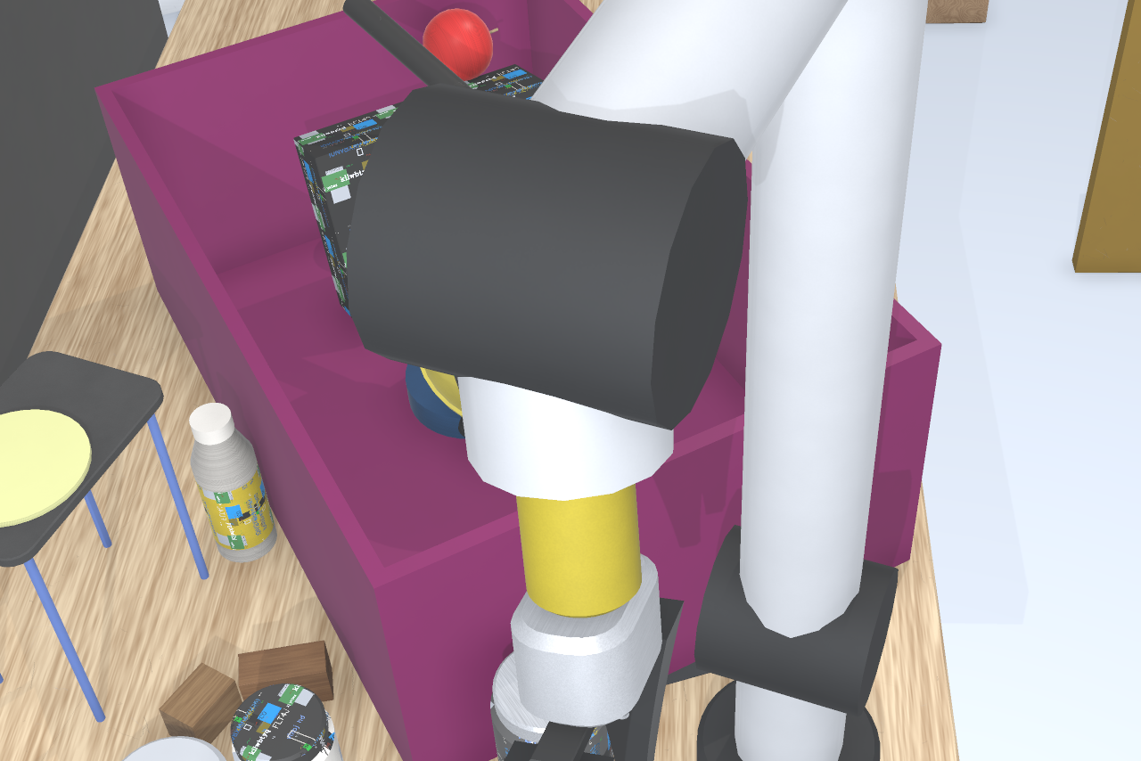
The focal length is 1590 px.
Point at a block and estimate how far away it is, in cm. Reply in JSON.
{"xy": [201, 705], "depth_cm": 108.4}
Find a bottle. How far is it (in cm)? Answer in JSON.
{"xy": [230, 486], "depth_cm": 115.6}
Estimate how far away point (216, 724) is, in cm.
109.7
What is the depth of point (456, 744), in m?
1.047
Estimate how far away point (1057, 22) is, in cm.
322.4
